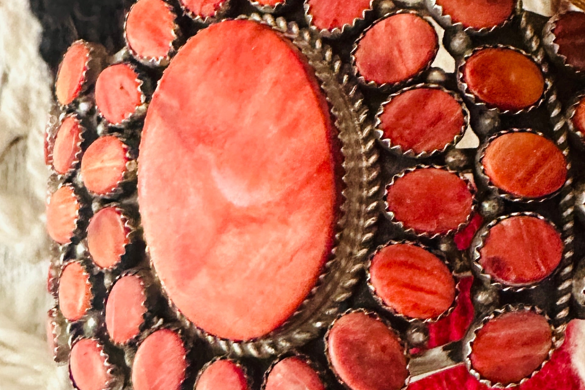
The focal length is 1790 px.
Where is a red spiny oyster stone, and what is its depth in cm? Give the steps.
Location: (239, 180)
Edge pixels: (239, 21), (239, 339)
Span in the image = 339 - 21 = 318 px
True span: about 3.5 cm
Distance = focal length * true span / span in the image = 1790 * 3.5 / 318 = 19.7 cm
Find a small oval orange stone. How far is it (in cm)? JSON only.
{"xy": [367, 356], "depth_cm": 19.2}
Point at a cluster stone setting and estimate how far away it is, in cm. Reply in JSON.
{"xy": [333, 190], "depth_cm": 19.4}
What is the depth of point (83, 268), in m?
0.213
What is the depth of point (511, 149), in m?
0.191
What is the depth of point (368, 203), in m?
0.195
